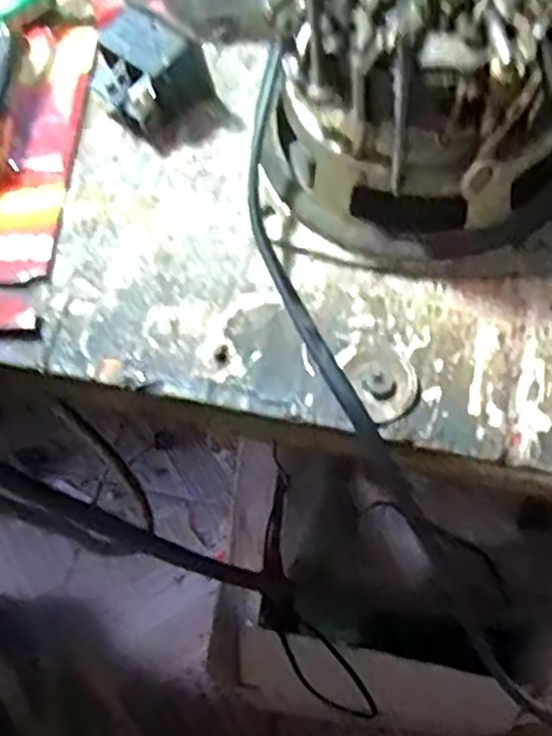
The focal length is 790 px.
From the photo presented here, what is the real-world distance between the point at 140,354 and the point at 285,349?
0.041 m

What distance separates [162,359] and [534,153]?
117 millimetres

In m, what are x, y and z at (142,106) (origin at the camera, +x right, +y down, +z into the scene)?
(-0.041, -0.081, 0.252)

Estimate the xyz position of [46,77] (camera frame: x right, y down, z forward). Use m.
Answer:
(-0.075, -0.096, 0.270)

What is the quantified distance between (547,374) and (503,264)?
0.036 m

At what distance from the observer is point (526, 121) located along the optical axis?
0.204 meters

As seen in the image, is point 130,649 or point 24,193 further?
point 130,649

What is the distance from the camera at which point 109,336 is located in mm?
229

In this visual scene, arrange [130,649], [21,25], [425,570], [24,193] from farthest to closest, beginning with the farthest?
[130,649] > [425,570] > [21,25] > [24,193]

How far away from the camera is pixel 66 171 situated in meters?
0.254

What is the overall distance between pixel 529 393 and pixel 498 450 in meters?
0.019

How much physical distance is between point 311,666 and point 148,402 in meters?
0.548

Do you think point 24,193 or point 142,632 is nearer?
point 24,193

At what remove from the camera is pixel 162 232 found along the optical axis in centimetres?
24.5

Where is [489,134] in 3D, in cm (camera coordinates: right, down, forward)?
(5.3, -5.8, 19.7)

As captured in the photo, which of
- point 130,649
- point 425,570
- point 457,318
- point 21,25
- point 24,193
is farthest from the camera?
point 130,649

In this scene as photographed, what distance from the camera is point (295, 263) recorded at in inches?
9.22

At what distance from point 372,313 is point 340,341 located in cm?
1.3

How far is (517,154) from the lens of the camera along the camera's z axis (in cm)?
21.2

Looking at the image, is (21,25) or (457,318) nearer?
(457,318)

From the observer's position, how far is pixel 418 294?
0.226 meters

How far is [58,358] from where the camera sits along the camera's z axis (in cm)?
22.8

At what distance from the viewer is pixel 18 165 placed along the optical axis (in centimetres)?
25.3
